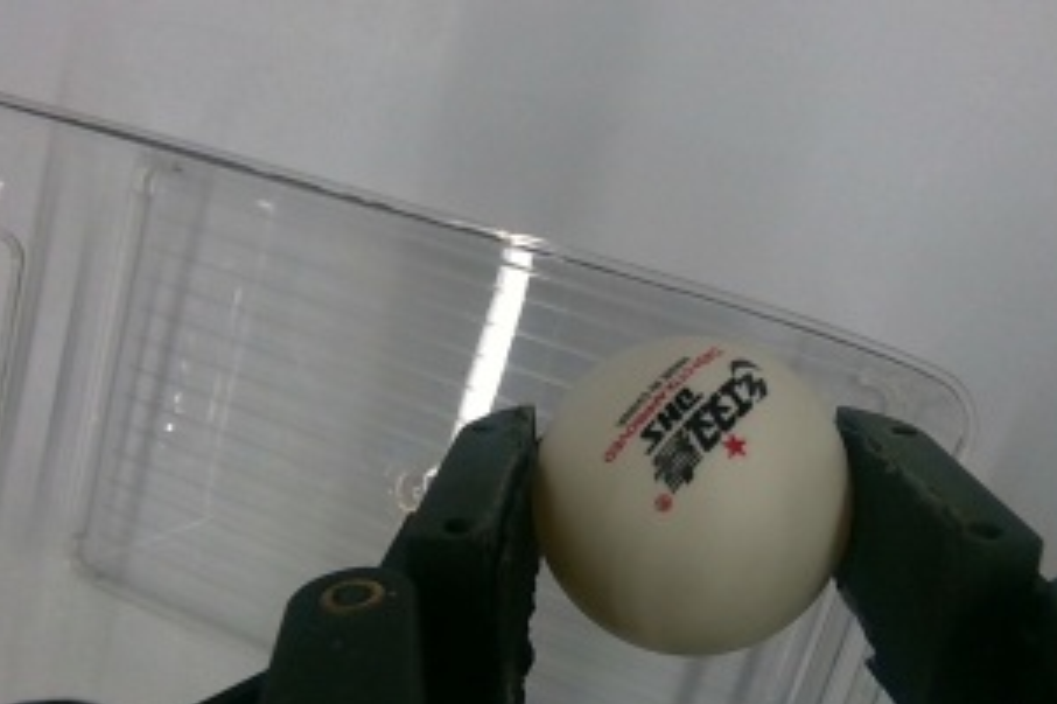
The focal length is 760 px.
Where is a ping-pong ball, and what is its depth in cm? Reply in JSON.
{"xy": [694, 492], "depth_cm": 7.1}
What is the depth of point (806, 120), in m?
0.21
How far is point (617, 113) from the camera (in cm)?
22.0
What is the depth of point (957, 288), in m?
0.21
